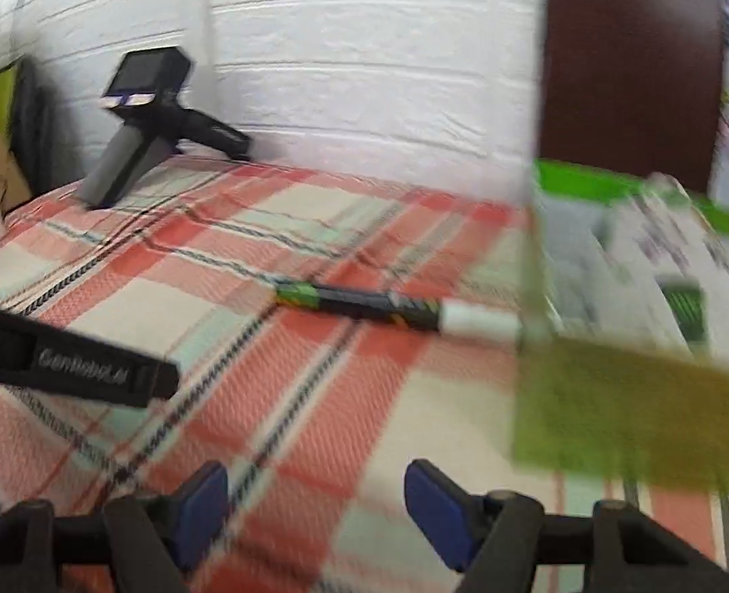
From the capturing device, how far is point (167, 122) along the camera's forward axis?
1.504 ft

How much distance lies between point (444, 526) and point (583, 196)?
0.277 metres

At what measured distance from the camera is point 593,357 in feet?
0.489

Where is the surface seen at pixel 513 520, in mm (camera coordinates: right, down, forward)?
(28, 39, 81)

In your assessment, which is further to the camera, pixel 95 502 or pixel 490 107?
pixel 490 107

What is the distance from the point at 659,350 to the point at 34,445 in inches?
9.77

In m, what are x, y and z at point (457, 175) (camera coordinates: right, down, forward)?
(0.092, -0.119, 0.482)

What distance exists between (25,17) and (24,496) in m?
0.810

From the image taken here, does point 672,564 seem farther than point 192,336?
No

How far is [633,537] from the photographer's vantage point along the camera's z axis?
0.247ft

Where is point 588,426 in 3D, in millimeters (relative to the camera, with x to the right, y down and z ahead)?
(81, 44, 164)

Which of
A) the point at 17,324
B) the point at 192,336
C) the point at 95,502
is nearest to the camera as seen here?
the point at 17,324

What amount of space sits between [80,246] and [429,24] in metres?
0.365

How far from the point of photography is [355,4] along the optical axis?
0.440 meters

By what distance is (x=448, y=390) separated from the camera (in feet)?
0.735

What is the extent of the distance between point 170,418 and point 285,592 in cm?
9.8

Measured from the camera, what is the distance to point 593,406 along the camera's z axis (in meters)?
0.159

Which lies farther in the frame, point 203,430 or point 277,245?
point 277,245

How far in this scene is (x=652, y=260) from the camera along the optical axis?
19.1 centimetres

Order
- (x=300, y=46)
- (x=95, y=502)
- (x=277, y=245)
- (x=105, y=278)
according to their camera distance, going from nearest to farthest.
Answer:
(x=95, y=502), (x=105, y=278), (x=277, y=245), (x=300, y=46)

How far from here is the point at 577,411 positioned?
0.531 ft

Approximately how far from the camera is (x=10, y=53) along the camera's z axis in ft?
2.076

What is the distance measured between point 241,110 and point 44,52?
1.322 ft
